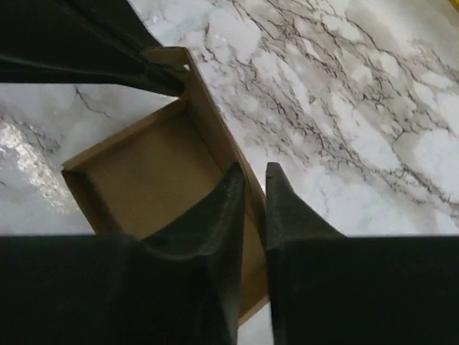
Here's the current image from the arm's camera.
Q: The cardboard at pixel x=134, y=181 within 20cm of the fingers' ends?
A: Yes.
